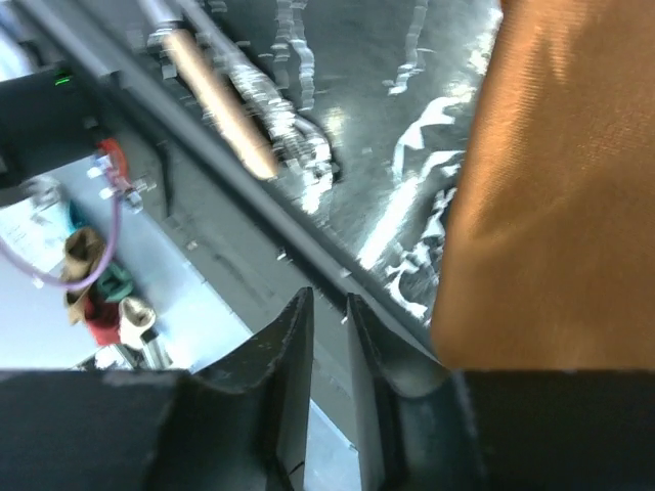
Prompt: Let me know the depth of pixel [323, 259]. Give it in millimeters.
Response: 197

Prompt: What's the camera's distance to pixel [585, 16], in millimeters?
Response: 80

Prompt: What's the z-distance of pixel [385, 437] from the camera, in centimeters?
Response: 6.5

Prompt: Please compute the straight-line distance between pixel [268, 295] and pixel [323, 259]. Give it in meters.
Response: 0.076

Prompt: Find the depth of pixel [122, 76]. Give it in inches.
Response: 9.9

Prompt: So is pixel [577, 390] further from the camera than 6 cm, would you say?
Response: no

